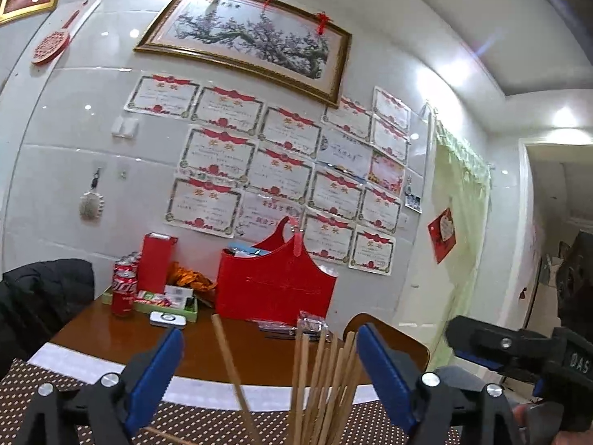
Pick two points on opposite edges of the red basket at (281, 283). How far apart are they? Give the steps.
Real span ≈ 38.0 cm
Edge pixels: (220, 263), (328, 274)
Apparent span = √((328 - 220)² + (274 - 263)²) = 109 px
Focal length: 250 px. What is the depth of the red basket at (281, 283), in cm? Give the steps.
Depth = focal length × real span / apparent span = 250 × 38.0 / 109 = 87.2 cm
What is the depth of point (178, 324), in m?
0.621
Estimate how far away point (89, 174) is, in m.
0.758
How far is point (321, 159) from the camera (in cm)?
101.6
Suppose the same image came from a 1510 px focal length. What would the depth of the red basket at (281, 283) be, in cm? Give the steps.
Depth = focal length × real span / apparent span = 1510 × 38.0 / 109 = 526.4 cm
